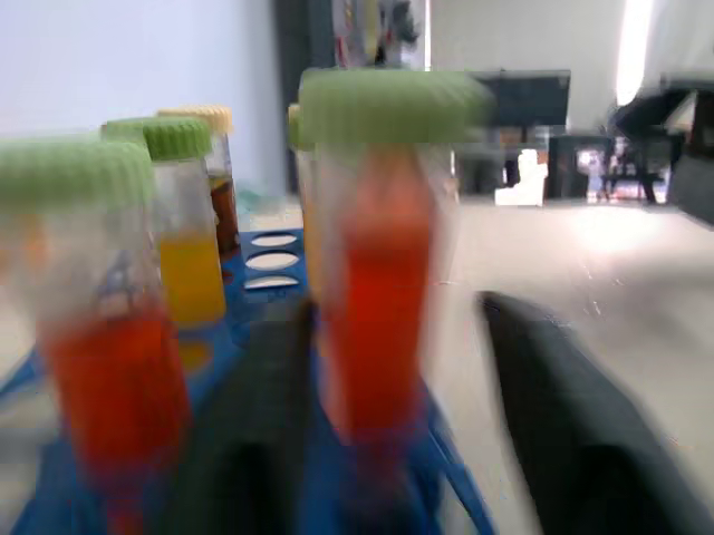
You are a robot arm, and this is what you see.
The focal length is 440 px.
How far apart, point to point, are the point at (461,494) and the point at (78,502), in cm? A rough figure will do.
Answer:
Around 9 centimetres.
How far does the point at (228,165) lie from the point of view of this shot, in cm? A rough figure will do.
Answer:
It's about 19 centimetres away.
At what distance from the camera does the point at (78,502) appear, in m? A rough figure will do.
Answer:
0.10 metres from the camera.
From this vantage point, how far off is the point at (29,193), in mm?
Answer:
Around 75 millimetres.
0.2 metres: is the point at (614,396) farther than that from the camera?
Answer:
no
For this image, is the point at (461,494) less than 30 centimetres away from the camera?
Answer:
yes
